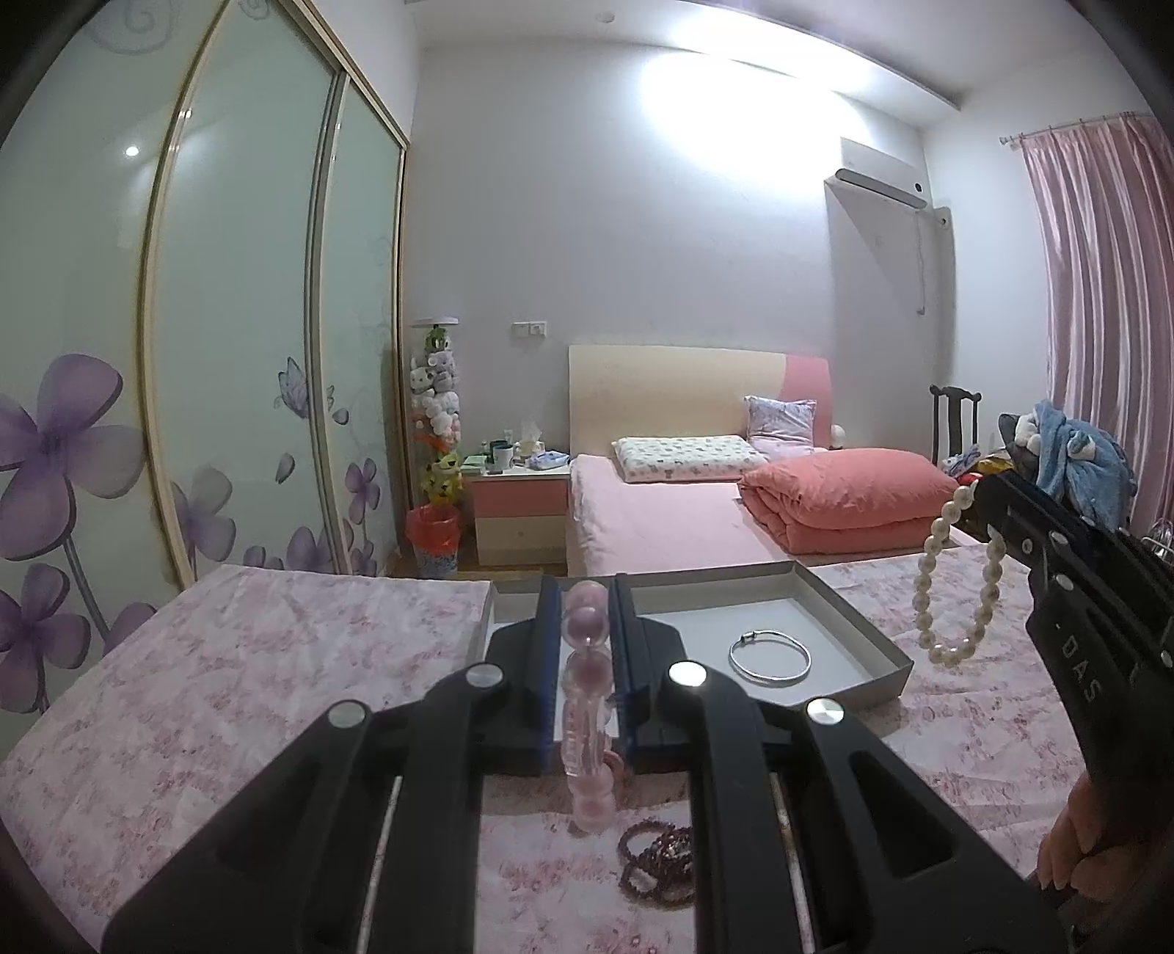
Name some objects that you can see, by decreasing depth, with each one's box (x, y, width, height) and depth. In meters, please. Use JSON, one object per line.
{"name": "white patterned pillow", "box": [744, 396, 73, 66], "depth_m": 2.173}
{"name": "pink nightstand", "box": [464, 465, 106, 102], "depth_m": 2.039}
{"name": "red trash bin", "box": [406, 504, 55, 75], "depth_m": 1.920}
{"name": "white patterned pillow", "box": [613, 436, 155, 47], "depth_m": 1.909}
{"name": "white air conditioner", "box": [834, 139, 96, 72], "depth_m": 1.865}
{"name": "bed", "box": [566, 345, 266, 230], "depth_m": 1.467}
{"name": "pink folded quilt", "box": [740, 448, 218, 107], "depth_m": 1.145}
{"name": "white shallow box", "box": [483, 561, 430, 151], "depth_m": 0.314}

